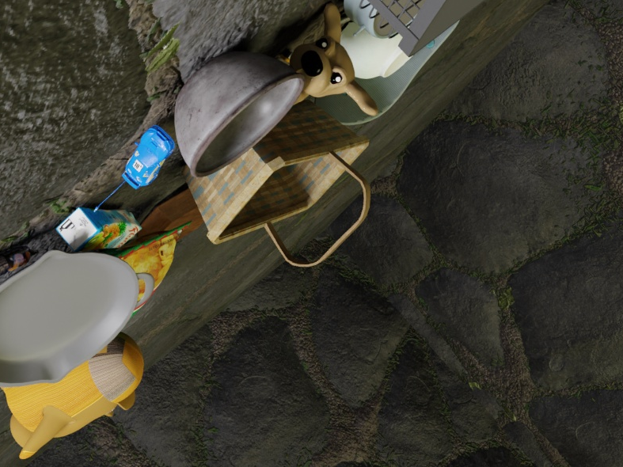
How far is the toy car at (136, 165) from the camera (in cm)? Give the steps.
Edges: (154, 125), (98, 209)
Actual size ≈ 9.9 cm
Apparent size = √((154 - 98)² + (209 - 125)²) = 101 px
Focal length ≈ 730 px
Depth = focal length · actual size / apparent size = 730 · 9.9 / 101 = 71.6 cm
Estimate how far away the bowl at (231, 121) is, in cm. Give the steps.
Edges: (189, 171), (297, 71)
Actual size ≈ 14.4 cm
Apparent size = √((297 - 189)² + (171 - 71)²) = 147 px
Depth = focal length · actual size / apparent size = 730 · 14.4 / 147 = 71.5 cm
